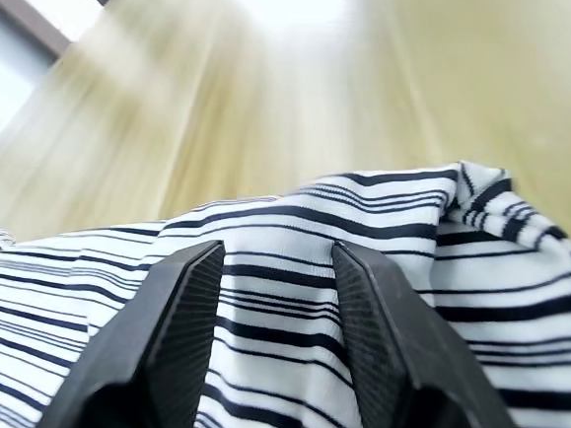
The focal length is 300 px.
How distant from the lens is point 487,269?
86 mm

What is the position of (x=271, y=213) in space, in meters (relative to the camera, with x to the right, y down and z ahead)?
(-0.005, 0.000, 0.113)

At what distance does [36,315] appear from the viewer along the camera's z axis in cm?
18.6

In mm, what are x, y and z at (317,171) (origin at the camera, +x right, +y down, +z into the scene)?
(15, -20, 142)

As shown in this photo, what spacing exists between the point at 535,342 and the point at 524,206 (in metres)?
0.038

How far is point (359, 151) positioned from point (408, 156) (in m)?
0.022

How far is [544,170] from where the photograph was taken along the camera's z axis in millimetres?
92

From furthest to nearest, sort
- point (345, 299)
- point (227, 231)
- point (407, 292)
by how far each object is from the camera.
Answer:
1. point (227, 231)
2. point (345, 299)
3. point (407, 292)

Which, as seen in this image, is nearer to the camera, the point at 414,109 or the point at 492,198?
the point at 492,198

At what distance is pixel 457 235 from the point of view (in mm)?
94

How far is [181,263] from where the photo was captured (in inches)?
2.98

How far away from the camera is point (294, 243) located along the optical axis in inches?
4.14

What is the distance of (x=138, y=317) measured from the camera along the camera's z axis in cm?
5.9

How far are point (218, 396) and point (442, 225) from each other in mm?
93

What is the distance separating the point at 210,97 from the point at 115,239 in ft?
0.422

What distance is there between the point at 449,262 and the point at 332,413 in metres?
0.056

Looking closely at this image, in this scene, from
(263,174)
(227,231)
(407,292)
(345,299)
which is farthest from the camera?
(263,174)

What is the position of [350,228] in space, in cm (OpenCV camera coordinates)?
(2.2, 0.5, 10.2)

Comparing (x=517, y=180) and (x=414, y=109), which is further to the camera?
(x=414, y=109)

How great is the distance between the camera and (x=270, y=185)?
0.502ft

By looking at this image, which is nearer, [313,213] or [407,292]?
[407,292]

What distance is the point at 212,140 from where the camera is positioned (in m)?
0.206

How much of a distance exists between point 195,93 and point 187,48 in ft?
0.356
